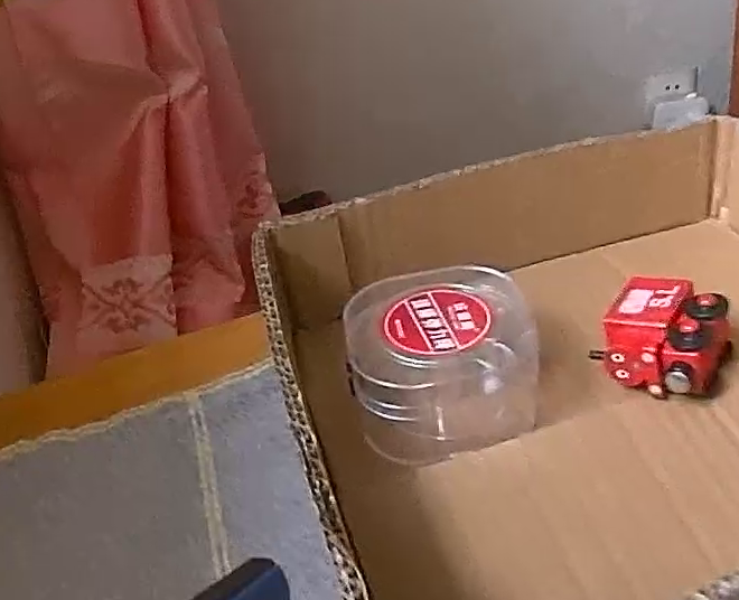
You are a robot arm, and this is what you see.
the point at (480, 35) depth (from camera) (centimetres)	106.7
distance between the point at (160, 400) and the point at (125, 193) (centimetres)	37.3
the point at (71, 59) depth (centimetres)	64.3
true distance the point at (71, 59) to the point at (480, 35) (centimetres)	59.6
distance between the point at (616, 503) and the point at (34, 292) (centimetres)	66.4
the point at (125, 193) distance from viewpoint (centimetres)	72.1
